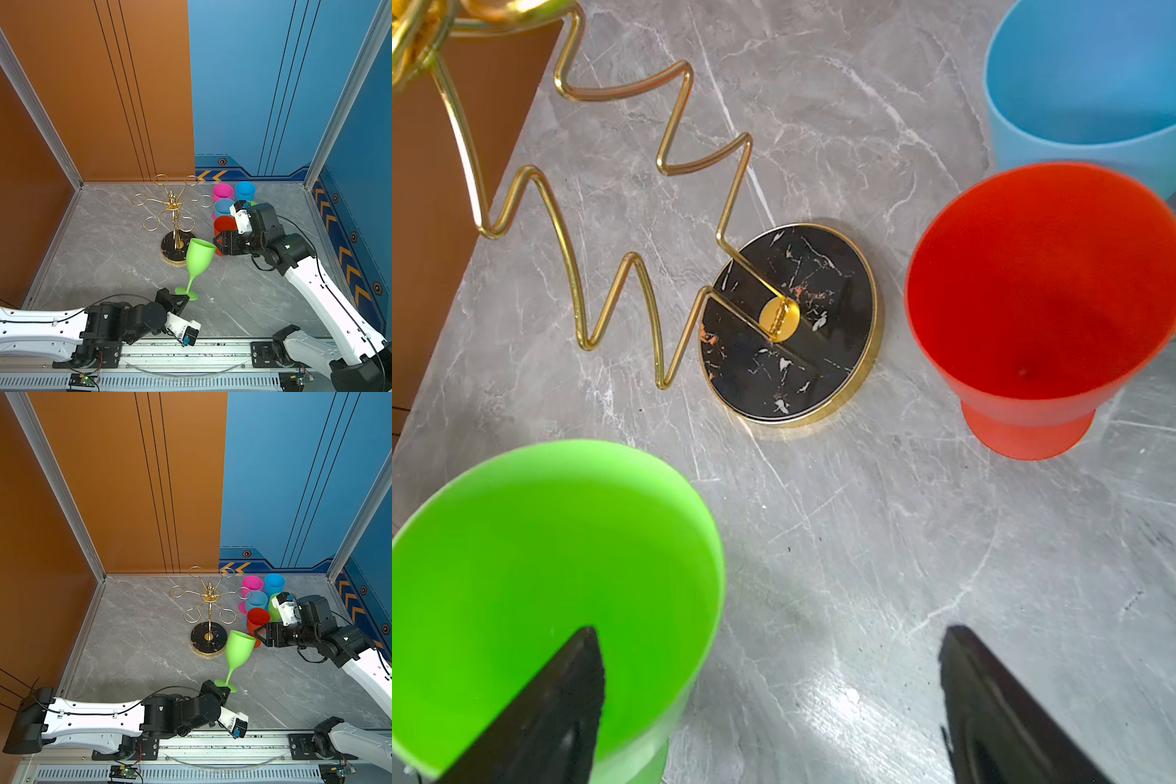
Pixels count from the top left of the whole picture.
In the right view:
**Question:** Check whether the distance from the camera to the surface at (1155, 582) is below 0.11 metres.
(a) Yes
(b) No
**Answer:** (b)

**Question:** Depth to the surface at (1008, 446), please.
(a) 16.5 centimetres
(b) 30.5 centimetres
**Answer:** (b)

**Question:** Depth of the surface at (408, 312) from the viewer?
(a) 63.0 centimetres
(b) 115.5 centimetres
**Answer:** (a)

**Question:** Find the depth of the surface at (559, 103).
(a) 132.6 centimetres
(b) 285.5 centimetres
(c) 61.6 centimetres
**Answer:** (c)

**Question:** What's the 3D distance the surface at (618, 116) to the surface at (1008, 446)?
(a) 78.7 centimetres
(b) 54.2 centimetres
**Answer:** (b)

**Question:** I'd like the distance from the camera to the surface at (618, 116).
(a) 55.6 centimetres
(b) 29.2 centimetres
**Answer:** (a)

